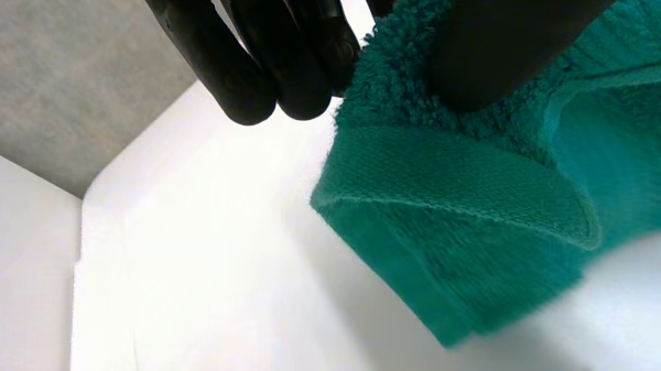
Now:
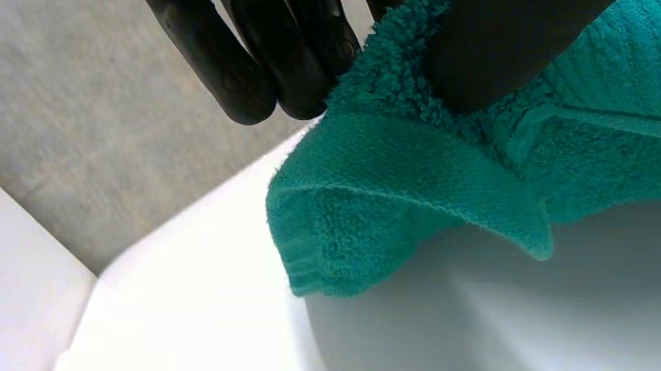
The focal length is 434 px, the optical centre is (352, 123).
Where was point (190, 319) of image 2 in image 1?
[189, 214]
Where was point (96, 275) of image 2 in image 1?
[80, 198]
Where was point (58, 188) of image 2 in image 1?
[17, 124]
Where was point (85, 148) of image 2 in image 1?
[33, 80]
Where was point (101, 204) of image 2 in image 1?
[65, 132]
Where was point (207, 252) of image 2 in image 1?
[186, 158]
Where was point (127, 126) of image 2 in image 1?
[71, 52]
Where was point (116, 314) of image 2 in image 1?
[115, 224]
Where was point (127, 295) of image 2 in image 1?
[119, 207]
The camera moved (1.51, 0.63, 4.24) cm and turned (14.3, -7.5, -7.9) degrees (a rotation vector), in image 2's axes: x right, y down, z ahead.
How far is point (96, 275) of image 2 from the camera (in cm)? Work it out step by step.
Same point in image 1: (80, 198)
Lens distortion: small
Corrected for the turn = (80, 198) rotated by (-14.3, 7.5, 7.9) degrees = (124, 271)
Disparity in x = 124 − 96 = 28 px
Pixels from centre = 124 − 352 = -228 px
Depth = (focal length × move right − pixels from centre × move ahead) ÷ disparity = (434 × 1.51 − (-228) × 4.24) ÷ 28 = (655.34 − (-966.72)) ÷ 28 = 1622.06 ÷ 28 = 57.9 cm
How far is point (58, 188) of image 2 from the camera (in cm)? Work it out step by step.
Same point in image 1: (17, 124)
Lens distortion: small
Corrected for the turn = (17, 124) rotated by (-14.3, 7.5, 7.9) degrees = (90, 190)
Disparity in x = 90 − 58 = 32 px
Pixels from centre = 90 − 352 = -262 px
Depth = (focal length × move right − pixels from centre × move ahead) ÷ disparity = (434 × 1.51 − (-262) × 4.24) ÷ 32 = (655.34 − (-1110.88)) ÷ 32 = 1766.22 ÷ 32 = 55.2 cm
